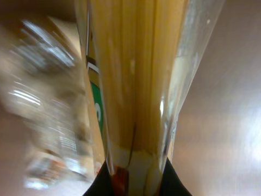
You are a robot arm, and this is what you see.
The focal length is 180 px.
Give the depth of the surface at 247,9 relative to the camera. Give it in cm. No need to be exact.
about 19 cm
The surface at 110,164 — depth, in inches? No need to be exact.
about 3 in
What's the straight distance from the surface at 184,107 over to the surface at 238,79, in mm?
about 78 mm
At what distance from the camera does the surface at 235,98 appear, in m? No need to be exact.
about 0.23 m
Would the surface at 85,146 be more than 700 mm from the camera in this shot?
no
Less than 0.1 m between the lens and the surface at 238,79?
no
